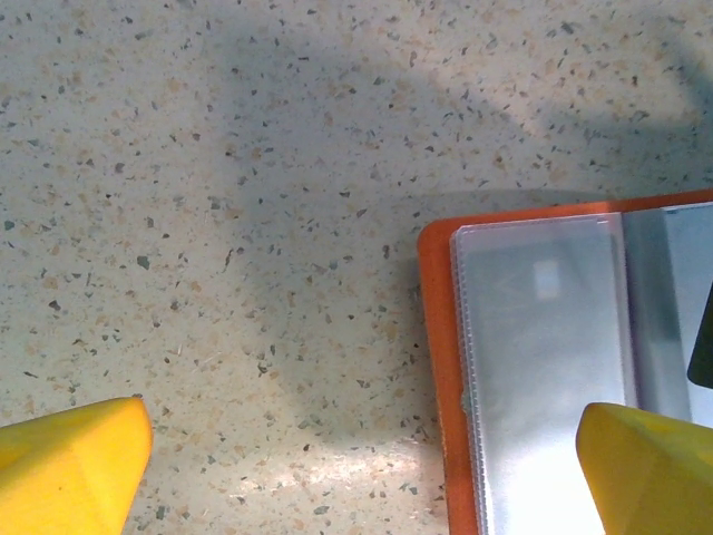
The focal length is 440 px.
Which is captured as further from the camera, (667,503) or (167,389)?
(167,389)

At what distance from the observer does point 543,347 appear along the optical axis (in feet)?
0.44

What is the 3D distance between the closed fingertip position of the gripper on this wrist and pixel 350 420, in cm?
4.4

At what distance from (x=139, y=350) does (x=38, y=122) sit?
73 millimetres

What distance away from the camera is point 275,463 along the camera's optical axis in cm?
13.2

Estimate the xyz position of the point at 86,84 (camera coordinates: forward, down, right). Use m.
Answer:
(0.127, -0.054, -0.080)

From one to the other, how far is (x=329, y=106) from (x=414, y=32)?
3.7cm

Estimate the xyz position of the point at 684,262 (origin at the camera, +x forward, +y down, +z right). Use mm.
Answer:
(142, -1, 109)

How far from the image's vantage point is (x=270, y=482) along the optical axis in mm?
131

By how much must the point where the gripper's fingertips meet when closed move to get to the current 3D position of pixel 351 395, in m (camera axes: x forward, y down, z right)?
(0.041, 0.006, -0.003)

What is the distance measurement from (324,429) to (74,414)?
0.236 ft

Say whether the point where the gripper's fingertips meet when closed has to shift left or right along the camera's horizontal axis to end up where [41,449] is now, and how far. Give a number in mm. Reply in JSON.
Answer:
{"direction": "left", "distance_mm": 50}

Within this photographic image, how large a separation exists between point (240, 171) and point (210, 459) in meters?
0.09

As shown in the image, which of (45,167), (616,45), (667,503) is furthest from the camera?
(616,45)

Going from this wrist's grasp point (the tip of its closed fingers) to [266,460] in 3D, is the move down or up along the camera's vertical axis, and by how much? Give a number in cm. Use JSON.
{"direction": "down", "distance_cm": 2.5}

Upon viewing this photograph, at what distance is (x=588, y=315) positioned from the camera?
0.14 m

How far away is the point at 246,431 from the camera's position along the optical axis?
13.1cm

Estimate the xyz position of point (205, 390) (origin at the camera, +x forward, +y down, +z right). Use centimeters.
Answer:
(13.0, 3.7, -4.5)

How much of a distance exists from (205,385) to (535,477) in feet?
0.35

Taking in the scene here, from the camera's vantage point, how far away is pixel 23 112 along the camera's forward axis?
12.5cm

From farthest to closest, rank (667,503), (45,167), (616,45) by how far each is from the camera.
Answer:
(616,45) → (45,167) → (667,503)

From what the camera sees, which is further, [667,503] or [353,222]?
[353,222]

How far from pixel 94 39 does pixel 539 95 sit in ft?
0.46

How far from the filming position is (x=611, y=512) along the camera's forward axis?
8.4 centimetres

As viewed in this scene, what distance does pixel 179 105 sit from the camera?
13.0cm

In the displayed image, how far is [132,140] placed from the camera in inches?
5.05
